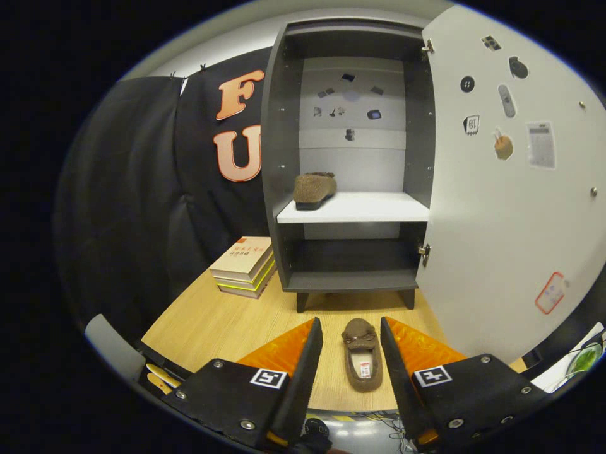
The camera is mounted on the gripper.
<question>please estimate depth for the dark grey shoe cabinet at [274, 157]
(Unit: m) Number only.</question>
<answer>0.411</answer>
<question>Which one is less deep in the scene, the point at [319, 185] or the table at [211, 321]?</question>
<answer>point at [319, 185]</answer>
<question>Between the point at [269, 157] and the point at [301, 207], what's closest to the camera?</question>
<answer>point at [269, 157]</answer>
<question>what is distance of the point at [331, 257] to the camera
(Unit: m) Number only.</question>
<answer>0.587</answer>
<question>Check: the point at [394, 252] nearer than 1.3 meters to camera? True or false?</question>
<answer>True</answer>
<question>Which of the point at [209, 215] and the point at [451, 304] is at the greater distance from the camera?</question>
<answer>point at [209, 215]</answer>
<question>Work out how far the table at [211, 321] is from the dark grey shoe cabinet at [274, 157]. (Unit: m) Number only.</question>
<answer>0.534</answer>
